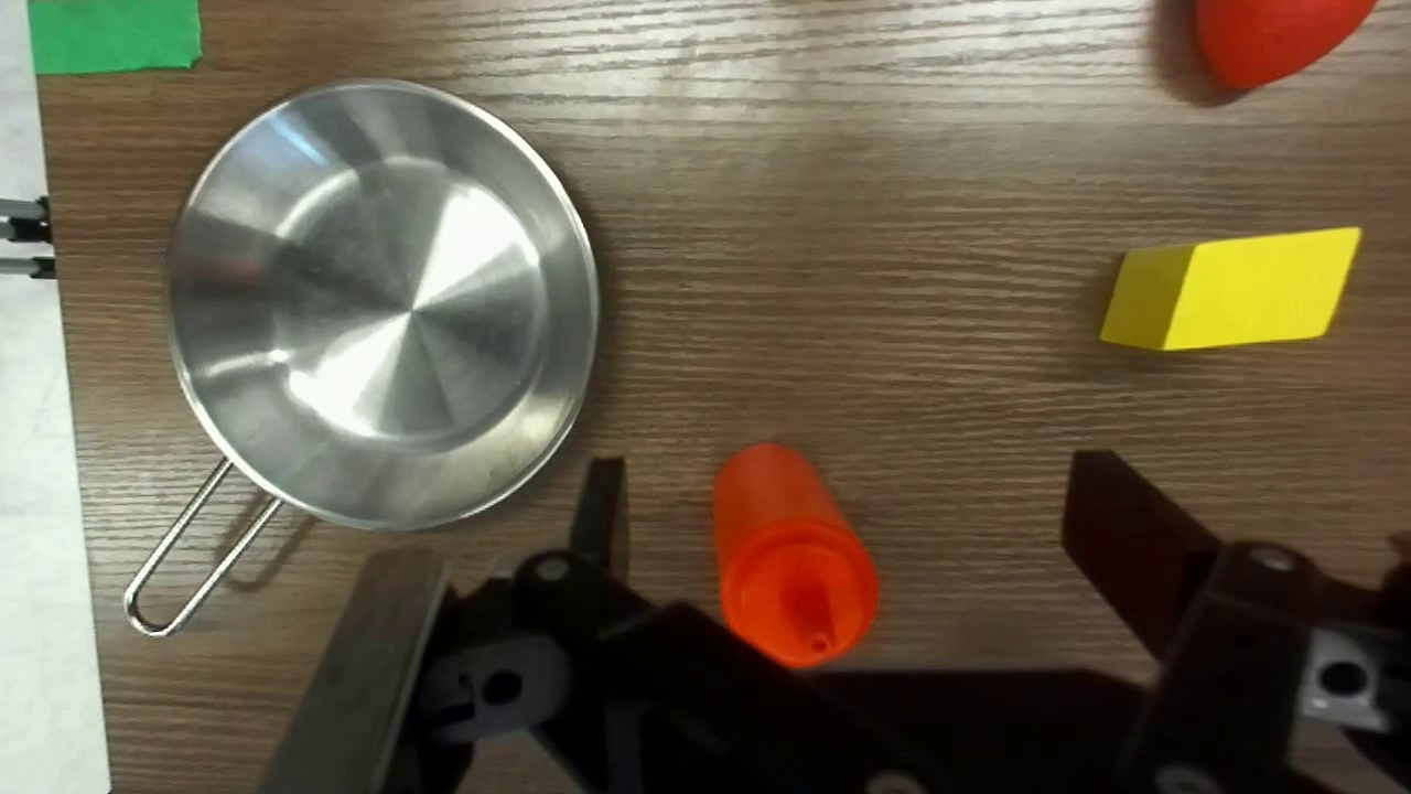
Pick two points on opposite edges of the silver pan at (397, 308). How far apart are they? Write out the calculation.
True size ≈ 13.3 cm
Edge pixels: (170, 345), (584, 396)
Size in pixels = √((584 − 170)² + (396 − 345)²) = 417 px
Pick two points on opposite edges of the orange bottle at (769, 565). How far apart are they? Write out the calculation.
True size ≈ 3.7 cm
Edge pixels: (720, 597), (846, 518)
Size in pixels = √((846 − 720)² + (597 − 518)²) = 149 px
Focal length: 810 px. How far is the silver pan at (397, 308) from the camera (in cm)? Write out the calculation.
Depth = focal length × true size / size in pixels = 810 × 13.3 / 417 = 25.8 cm
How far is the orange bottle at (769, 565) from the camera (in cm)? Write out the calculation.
Depth = focal length × true size / size in pixels = 810 × 3.7 / 149 = 20.1 cm
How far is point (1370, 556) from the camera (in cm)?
26.6
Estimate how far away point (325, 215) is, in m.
0.271
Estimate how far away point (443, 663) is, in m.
0.101
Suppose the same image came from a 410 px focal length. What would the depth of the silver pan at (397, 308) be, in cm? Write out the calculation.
Depth = focal length × true size / size in pixels = 410 × 13.3 / 417 = 13.1 cm
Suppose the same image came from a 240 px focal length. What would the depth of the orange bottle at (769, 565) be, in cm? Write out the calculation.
Depth = focal length × true size / size in pixels = 240 × 3.7 / 149 = 6.0 cm
